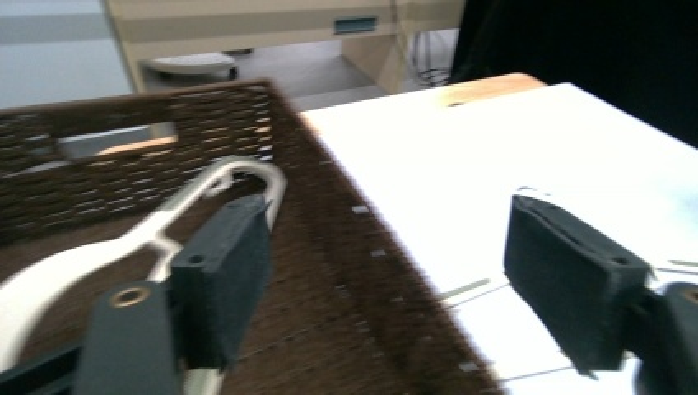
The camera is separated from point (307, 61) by 210 cm.
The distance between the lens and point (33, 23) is 102 cm.
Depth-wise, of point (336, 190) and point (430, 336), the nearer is point (430, 336).
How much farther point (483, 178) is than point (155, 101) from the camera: 15 cm.
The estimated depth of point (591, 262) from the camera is 7 cm.
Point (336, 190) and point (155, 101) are 17 cm apart.
